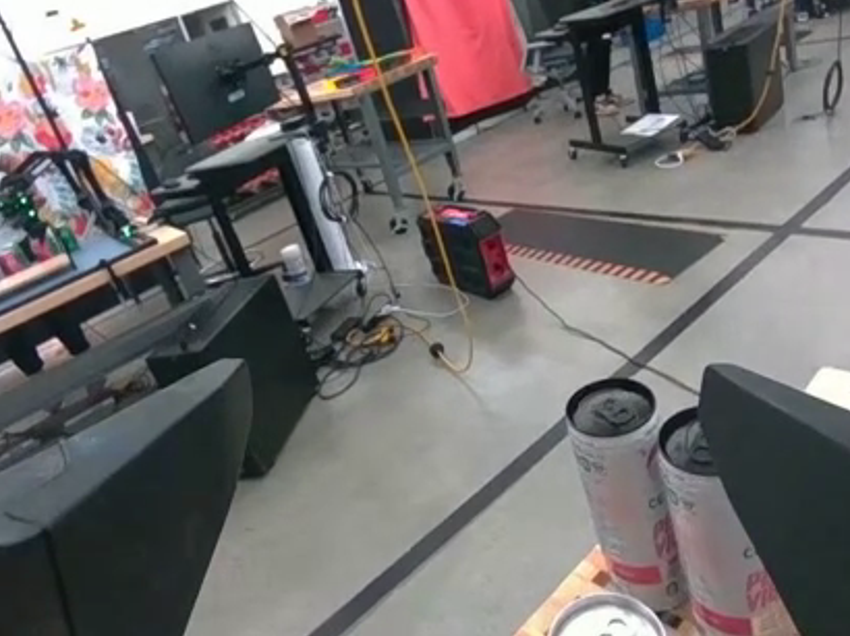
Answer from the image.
TCP aim correction toward the white can at pixel 610,405 ... 108mm to the right, 161mm down
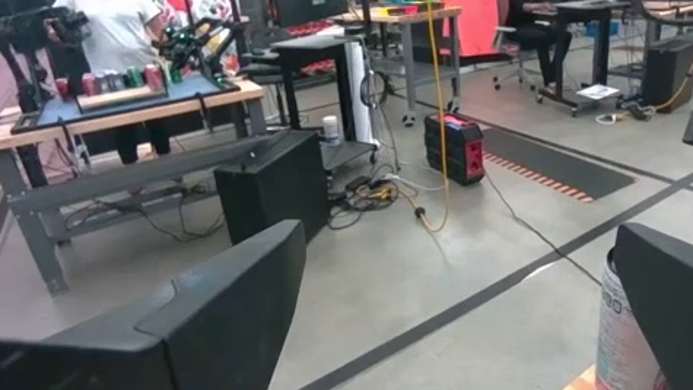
TCP aim correction toward the white can at pixel 629,379 ... 148mm to the right, 220mm down
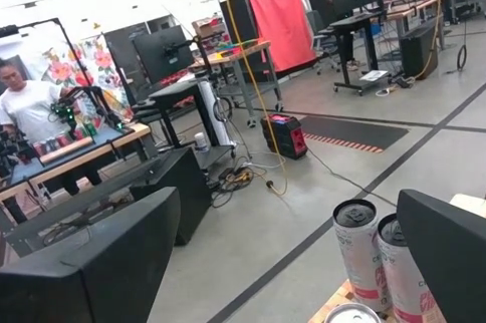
TCP aim correction toward the white can at pixel 353,213 ... 107mm to the right, 164mm down
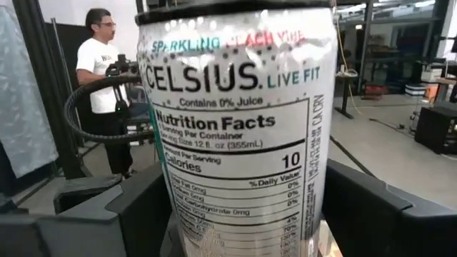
TCP aim correction toward the dark can lid ... 26mm to the left, 61mm up
